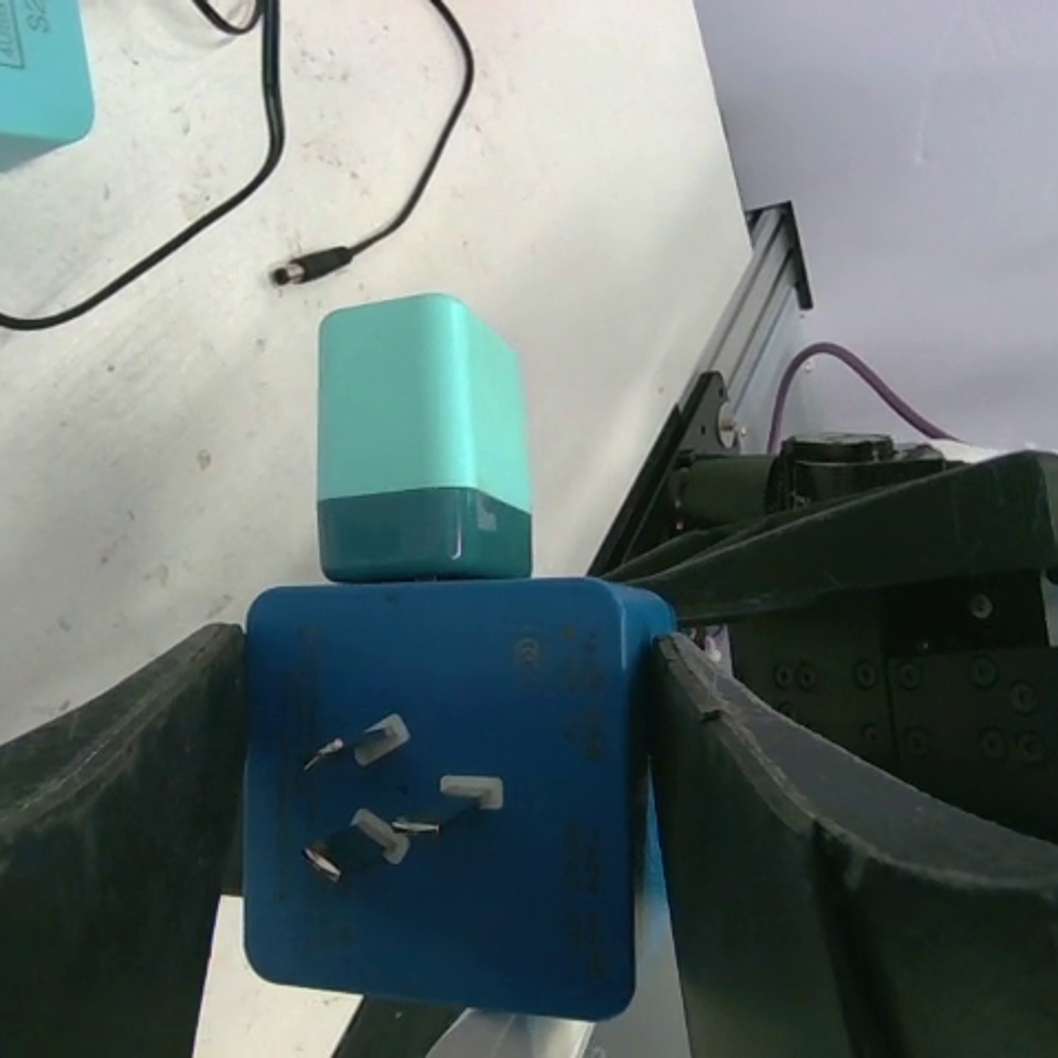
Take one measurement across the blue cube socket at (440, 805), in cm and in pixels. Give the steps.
Actual span ≈ 5.7 cm
Edge pixels: (419, 1000), (464, 583)
Span in the image = √((464 - 419)² + (1000 - 583)²) = 419 px
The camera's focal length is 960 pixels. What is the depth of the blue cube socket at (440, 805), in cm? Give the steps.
Depth = focal length · actual span / span in the image = 960 · 5.7 / 419 = 13.1 cm
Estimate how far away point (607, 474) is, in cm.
50.2
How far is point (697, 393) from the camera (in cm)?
59.5
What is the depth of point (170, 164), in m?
0.272
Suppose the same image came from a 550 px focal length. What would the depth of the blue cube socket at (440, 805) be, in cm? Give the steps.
Depth = focal length · actual span / span in the image = 550 · 5.7 / 419 = 7.5 cm
